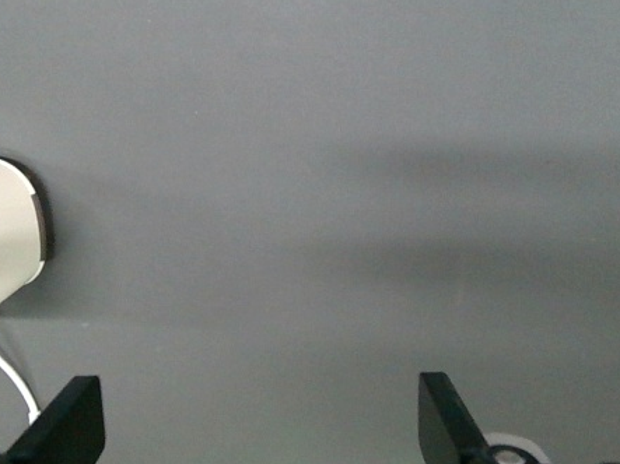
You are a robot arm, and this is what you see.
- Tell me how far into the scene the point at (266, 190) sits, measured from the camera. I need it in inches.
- ~19.5in
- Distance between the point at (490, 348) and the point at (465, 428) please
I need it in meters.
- ~0.445m
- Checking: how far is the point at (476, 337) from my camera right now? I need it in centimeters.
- ~53.5cm
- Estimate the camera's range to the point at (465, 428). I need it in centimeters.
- ~12.1cm
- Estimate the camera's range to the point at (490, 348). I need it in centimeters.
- ~53.8cm
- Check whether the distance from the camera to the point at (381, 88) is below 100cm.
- yep
